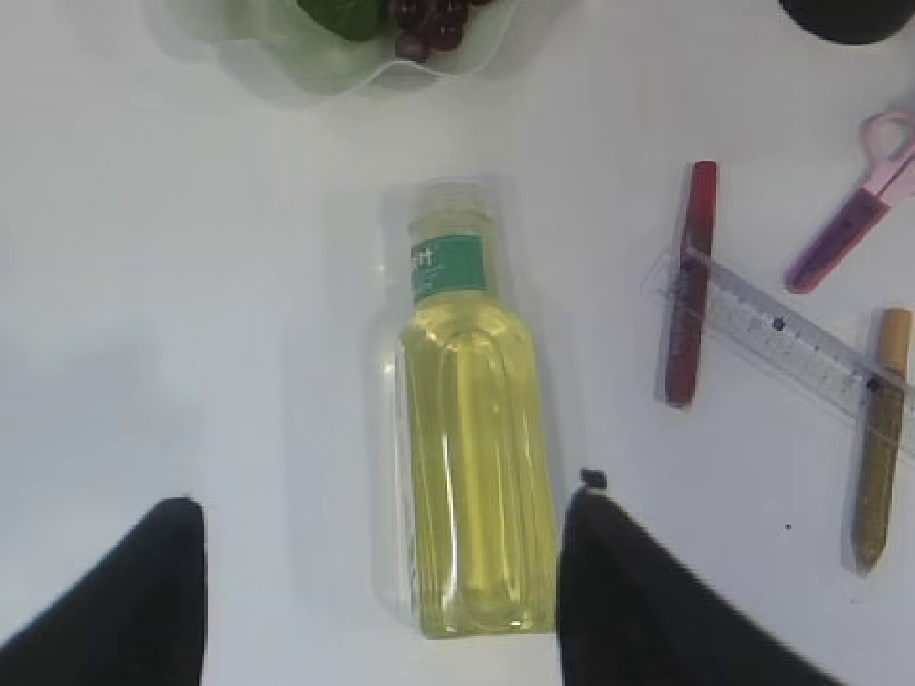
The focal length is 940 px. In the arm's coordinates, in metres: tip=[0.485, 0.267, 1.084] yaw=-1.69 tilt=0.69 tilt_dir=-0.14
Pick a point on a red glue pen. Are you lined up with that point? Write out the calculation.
Red glue pen: pixel (688, 283)
Going straight down, the gripper lands at: (357, 611)
Error right in the picture ≈ 0.161 m
Error up in the picture ≈ 0.155 m
Picture right, in the arm's axes = (cos(yaw), sin(yaw)) = (cos(-1.69), sin(-1.69)) = (-0.119, -0.993)
Picture up, in the arm's axes = (-sin(yaw), cos(yaw)) = (0.993, -0.119)
Move = error right × picture right + error up × picture up = 0.161 × (-0.119, -0.993) + 0.155 × (0.993, -0.119) = (0.135, -0.178) m
Target = tip + move = (0.485, 0.267) + (0.135, -0.178) = (0.620, 0.089) m
Length of the move = √(0.135² + (-0.178)²) = 0.223 m
Lined up (within 0.02 m)? 0.223 ≥ 0.02, so no
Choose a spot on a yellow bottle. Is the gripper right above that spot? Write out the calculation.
Yellow bottle: pixel (470, 440)
Going straight down, the gripper lands at: (357, 611)
Error right in the picture ≈ 0.046 m
Error up in the picture ≈ 0.067 m
Picture right, in the arm's axes = (cos(yaw), sin(yaw)) = (cos(-1.69), sin(-1.69)) = (-0.119, -0.993)
Picture up, in the arm's axes = (-sin(yaw), cos(yaw)) = (0.993, -0.119)
Move = error right × picture right + error up × picture up = 0.046 × (-0.119, -0.993) + 0.067 × (0.993, -0.119) = (0.061, -0.054) m
Target = tip + move = (0.485, 0.267) + (0.061, -0.054) = (0.546, 0.213) m
Length of the move = √(0.061² + (-0.054)²) = 0.081 m
Lined up (within 0.02 m)? 0.081 ≥ 0.02, so no
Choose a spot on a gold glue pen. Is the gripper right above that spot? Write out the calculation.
Gold glue pen: pixel (881, 440)
Going straight down, the gripper lands at: (357, 611)
Error right in the picture ≈ 0.243 m
Error up in the picture ≈ 0.079 m
Picture right, in the arm's axes = (cos(yaw), sin(yaw)) = (cos(-1.69), sin(-1.69)) = (-0.119, -0.993)
Picture up, in the arm's axes = (-sin(yaw), cos(yaw)) = (0.993, -0.119)
Move = error right × picture right + error up × picture up = 0.243 × (-0.119, -0.993) + 0.079 × (0.993, -0.119) = (0.050, -0.251) m
Target = tip + move = (0.485, 0.267) + (0.050, -0.251) = (0.535, 0.016) m
Length of the move = √(0.050² + (-0.251)²) = 0.256 m
Lined up (within 0.02 m)? 0.256 ≥ 0.02, so no
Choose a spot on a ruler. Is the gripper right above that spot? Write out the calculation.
Ruler: pixel (822, 365)
Going straight down, the gripper lands at: (357, 611)
Error right in the picture ≈ 0.223 m
Error up in the picture ≈ 0.115 m
Picture right, in the arm's axes = (cos(yaw), sin(yaw)) = (cos(-1.69), sin(-1.69)) = (-0.119, -0.993)
Picture up, in the arm's axes = (-sin(yaw), cos(yaw)) = (0.993, -0.119)
Move = error right × picture right + error up × picture up = 0.223 × (-0.119, -0.993) + 0.115 × (0.993, -0.119) = (0.088, -0.235) m
Target = tip + move = (0.485, 0.267) + (0.088, -0.235) = (0.573, 0.032) m
Length of the move = √(0.088² + (-0.235)²) = 0.251 m
Lined up (within 0.02 m)? 0.251 ≥ 0.02, so no
